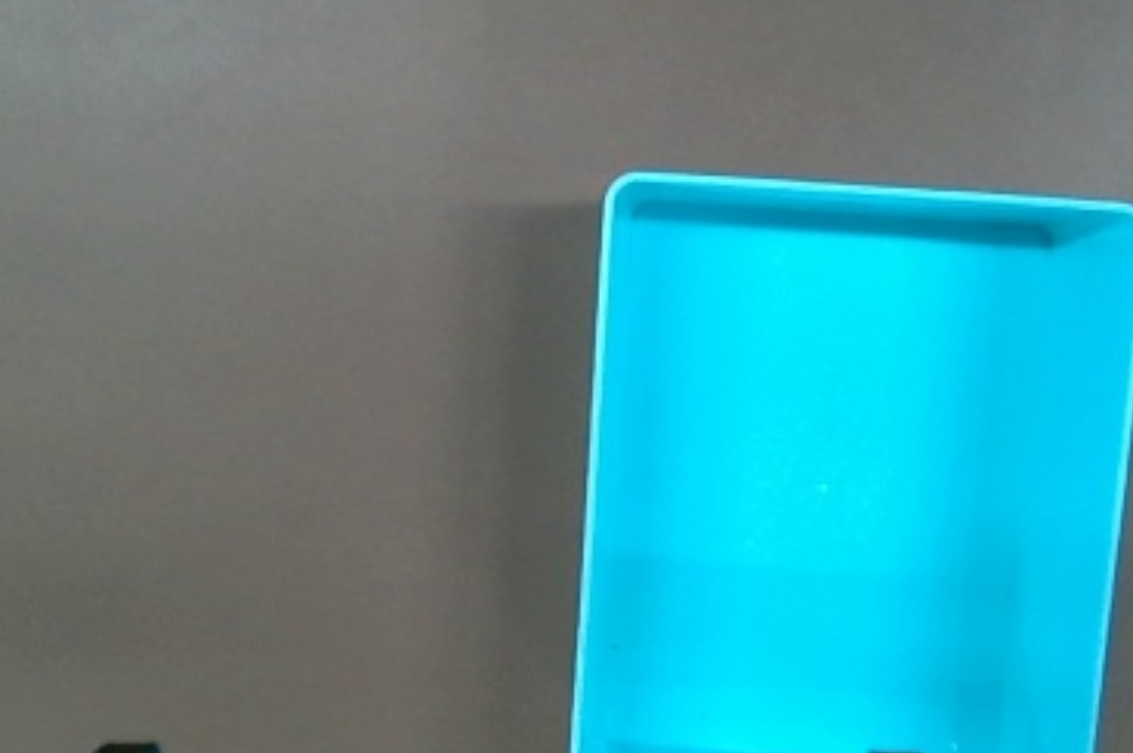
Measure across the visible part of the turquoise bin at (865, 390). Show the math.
True span ≈ 26.1 cm
Opposite edges: (588, 509), (1115, 548)
Span in pixels = √((1115 - 588)² + (548 - 509)²) = 528 px
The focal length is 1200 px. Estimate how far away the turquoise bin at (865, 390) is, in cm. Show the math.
Distance from the camera = focal length × true span / span in pixels = 1200 × 26.1 / 528 = 59.3 cm
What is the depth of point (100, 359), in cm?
64.3
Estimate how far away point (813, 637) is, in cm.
64.5
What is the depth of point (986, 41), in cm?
61.0
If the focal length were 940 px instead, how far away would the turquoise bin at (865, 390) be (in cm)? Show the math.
Distance from the camera = focal length × true span / span in pixels = 940 × 26.1 / 528 = 46.5 cm
